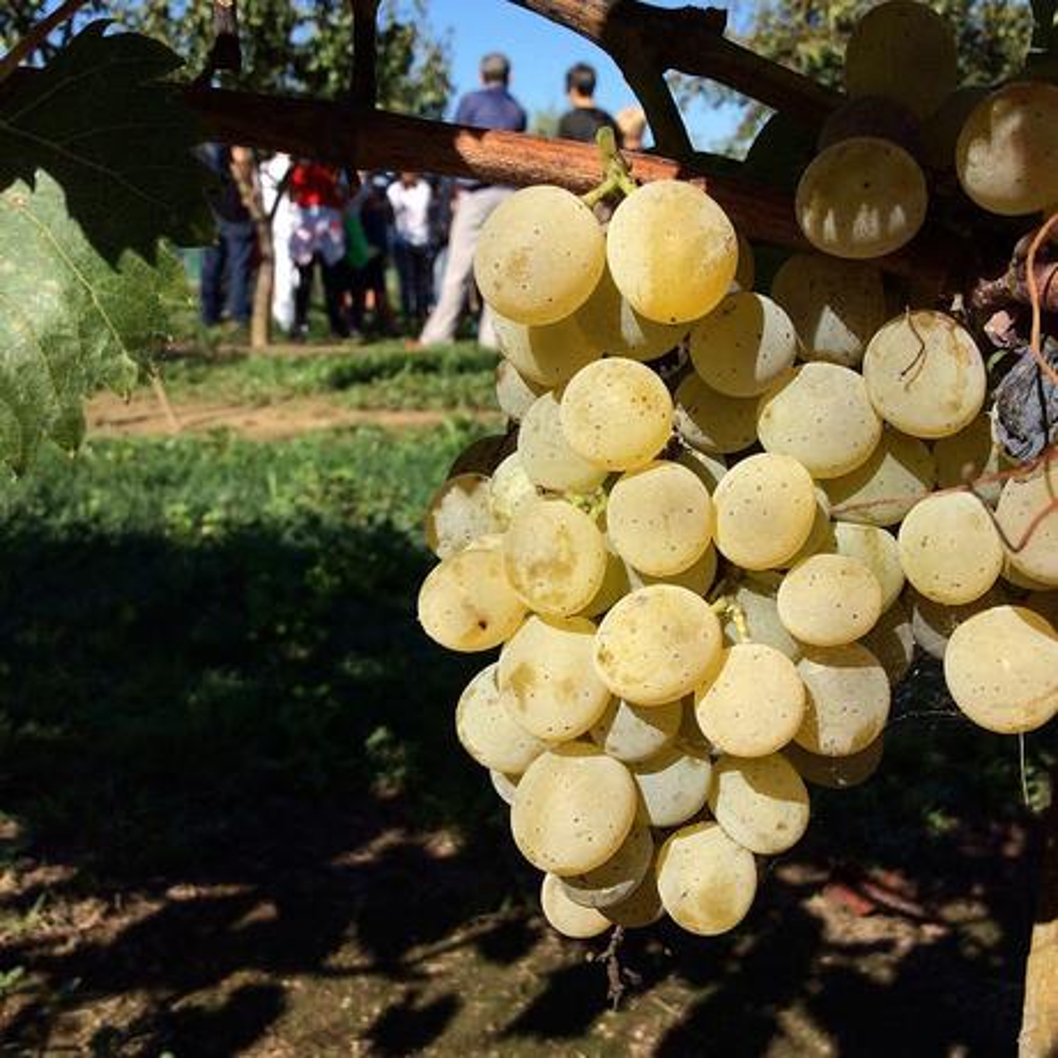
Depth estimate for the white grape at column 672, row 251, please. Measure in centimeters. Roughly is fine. ~28 centimeters
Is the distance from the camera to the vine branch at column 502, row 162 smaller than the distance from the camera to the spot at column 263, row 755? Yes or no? yes
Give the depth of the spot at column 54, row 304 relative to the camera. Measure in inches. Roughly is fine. ~12 inches
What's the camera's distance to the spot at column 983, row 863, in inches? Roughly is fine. ~16 inches
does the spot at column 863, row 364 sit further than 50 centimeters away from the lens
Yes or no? no
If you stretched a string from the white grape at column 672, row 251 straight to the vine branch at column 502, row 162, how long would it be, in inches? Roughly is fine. ~1 inch
